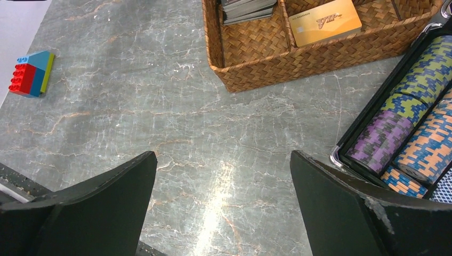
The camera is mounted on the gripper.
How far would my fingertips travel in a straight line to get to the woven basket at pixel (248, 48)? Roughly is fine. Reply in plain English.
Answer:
The distance from the fingertips to the woven basket at pixel (248, 48) is 28 cm.
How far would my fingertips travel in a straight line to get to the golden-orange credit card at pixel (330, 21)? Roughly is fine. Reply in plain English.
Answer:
The distance from the fingertips to the golden-orange credit card at pixel (330, 21) is 28 cm.
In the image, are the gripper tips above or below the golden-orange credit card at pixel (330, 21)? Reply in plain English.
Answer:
In the image, the gripper tips are below the golden-orange credit card at pixel (330, 21).
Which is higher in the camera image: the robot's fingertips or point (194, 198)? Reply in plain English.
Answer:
In the camera image, the robot's fingertips appear higher than point (194, 198).
